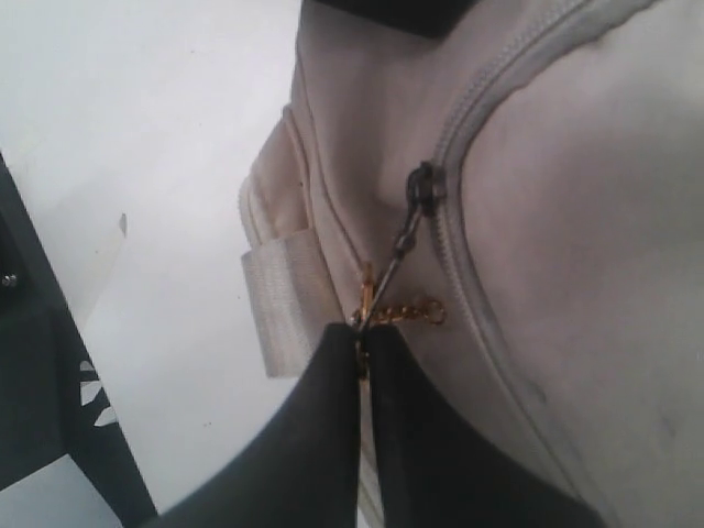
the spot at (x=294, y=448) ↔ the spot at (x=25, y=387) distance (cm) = 38.2
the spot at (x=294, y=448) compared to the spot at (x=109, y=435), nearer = spot at (x=294, y=448)
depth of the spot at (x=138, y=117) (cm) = 35.9
